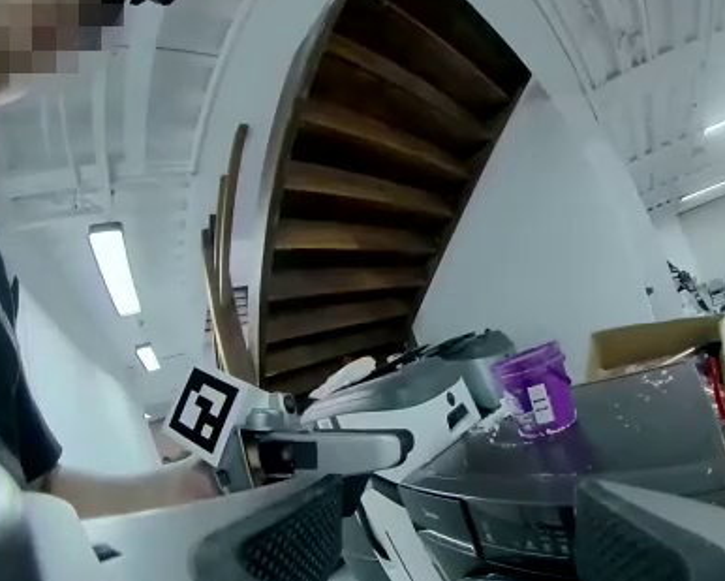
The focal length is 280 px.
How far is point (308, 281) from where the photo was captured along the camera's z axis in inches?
64.07

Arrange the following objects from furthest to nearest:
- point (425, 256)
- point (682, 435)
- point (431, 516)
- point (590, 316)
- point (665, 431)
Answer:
point (425, 256) → point (590, 316) → point (431, 516) → point (665, 431) → point (682, 435)

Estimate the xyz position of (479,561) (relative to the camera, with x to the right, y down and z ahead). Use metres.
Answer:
(0.169, 0.466, 0.325)

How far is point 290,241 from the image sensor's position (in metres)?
1.39

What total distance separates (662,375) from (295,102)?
141.7 cm

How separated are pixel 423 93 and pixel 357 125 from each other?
1.196ft

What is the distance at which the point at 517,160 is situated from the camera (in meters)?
1.54

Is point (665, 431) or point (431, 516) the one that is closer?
point (665, 431)

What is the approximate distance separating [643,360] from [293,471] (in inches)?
47.46

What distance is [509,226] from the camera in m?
1.60

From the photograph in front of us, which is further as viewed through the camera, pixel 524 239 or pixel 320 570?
pixel 524 239

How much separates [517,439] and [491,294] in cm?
138.5

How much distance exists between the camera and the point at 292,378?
6.420 ft

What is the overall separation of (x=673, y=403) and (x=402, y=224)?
5.581 ft

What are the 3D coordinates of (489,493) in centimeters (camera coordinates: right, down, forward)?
(17.7, 31.1, 33.3)

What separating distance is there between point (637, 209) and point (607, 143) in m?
0.58

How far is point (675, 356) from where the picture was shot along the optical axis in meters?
0.61

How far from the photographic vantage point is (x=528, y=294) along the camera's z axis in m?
1.52

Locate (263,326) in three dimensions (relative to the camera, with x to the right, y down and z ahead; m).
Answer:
(-0.521, 0.175, 1.540)

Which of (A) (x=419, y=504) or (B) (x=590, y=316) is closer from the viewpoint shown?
(A) (x=419, y=504)

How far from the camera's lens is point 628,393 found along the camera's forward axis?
0.40 m

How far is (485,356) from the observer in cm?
130.4

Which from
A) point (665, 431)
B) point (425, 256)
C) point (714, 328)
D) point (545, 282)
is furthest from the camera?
point (425, 256)
